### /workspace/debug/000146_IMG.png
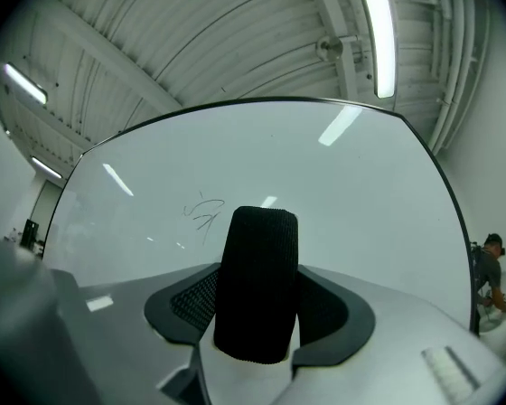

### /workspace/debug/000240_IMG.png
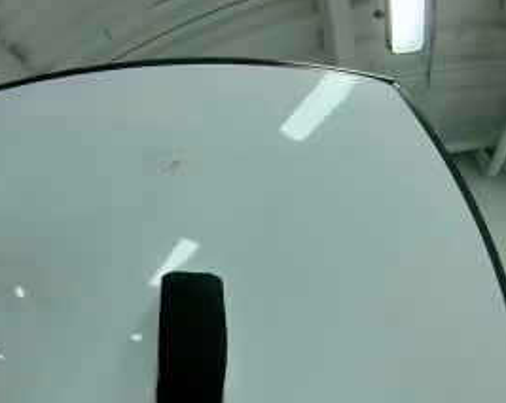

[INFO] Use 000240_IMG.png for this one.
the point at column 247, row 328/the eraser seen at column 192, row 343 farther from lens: the point at column 247, row 328
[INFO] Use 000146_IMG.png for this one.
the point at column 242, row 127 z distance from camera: 19.4cm
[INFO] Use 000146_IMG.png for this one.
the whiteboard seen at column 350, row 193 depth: 12.8cm
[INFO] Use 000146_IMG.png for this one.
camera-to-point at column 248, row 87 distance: 104.2cm
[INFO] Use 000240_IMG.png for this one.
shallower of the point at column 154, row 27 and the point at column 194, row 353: the point at column 194, row 353
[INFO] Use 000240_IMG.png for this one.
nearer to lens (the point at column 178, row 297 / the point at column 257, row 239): the point at column 178, row 297
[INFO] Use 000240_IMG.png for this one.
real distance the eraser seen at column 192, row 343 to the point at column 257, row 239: 12.7cm
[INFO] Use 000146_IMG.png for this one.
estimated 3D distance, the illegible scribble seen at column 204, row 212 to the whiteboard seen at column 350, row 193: 16.1cm
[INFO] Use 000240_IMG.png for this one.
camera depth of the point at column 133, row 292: 22.9cm
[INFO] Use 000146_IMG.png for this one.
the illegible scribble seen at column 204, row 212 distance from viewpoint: 14.2cm
